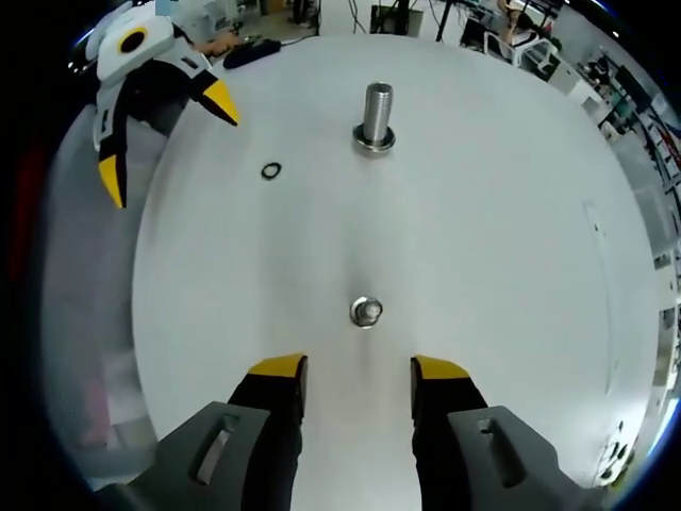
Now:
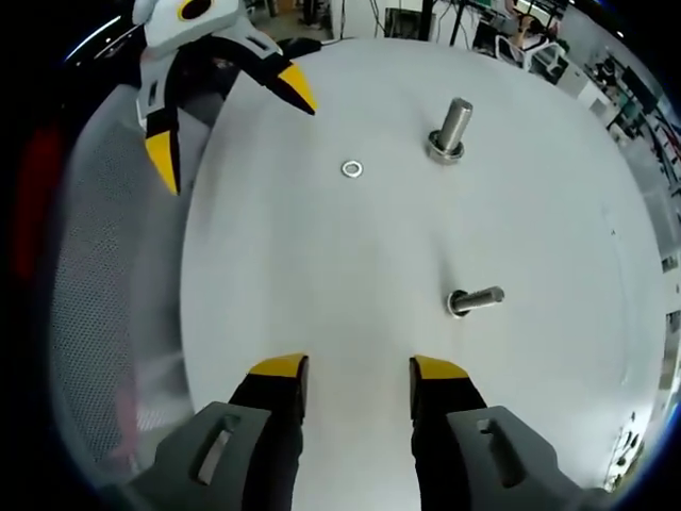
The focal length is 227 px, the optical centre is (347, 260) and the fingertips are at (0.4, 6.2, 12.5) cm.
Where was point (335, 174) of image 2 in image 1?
[256, 177]
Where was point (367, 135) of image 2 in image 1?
[295, 135]
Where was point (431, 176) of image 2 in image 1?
[359, 171]
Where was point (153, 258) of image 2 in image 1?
[112, 265]
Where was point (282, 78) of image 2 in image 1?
[207, 94]
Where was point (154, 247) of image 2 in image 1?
[113, 256]
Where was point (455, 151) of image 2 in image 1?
[385, 141]
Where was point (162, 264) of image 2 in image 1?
[119, 271]
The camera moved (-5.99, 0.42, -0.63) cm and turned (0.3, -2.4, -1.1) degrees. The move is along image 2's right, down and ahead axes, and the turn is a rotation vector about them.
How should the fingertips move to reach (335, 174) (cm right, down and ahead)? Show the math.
Match in image 1: (256, 177)
Lens distortion: too large to triangulate
Estimated depth ~ 18.9 cm
Right of the camera ~ -1.1 cm
Down from the camera ~ -7.5 cm
From the fingertips = (right, down, depth) - fingertips = (-1.1, -7.5, 18.9) - (0.4, 6.2, 12.5) = (-1.5, -13.7, 6.4) cm
Between the fingers? no
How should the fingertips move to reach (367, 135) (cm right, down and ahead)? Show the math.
Match in image 1: (295, 135)
Lens distortion: too large to triangulate
Estimated depth ~ 20.2 cm
Right of the camera ~ 2.0 cm
Down from the camera ~ -12.5 cm
From the fingertips = (right, down, depth) - fingertips = (2.0, -12.5, 20.2) - (0.4, 6.2, 12.5) = (1.6, -18.7, 7.7) cm
Between the fingers? no
